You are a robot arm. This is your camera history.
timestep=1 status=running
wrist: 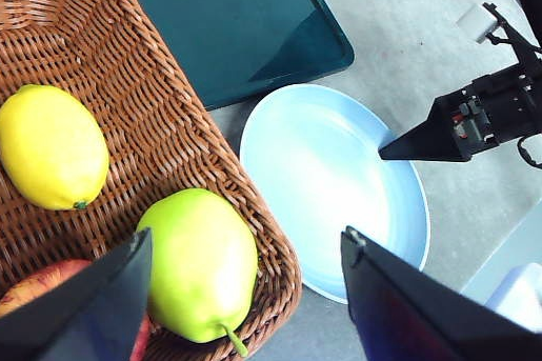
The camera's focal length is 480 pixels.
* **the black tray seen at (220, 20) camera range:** 44.7 cm.
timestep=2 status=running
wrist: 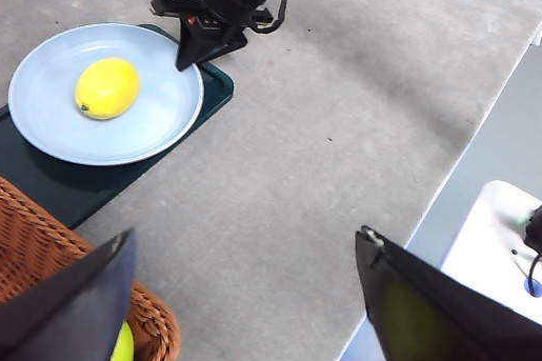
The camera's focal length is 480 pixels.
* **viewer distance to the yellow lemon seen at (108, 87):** 49.2 cm.
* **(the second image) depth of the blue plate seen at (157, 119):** 52.6 cm.
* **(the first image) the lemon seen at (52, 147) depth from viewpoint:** 25.8 cm.
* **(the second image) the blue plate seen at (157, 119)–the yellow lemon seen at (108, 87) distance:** 6.3 cm.
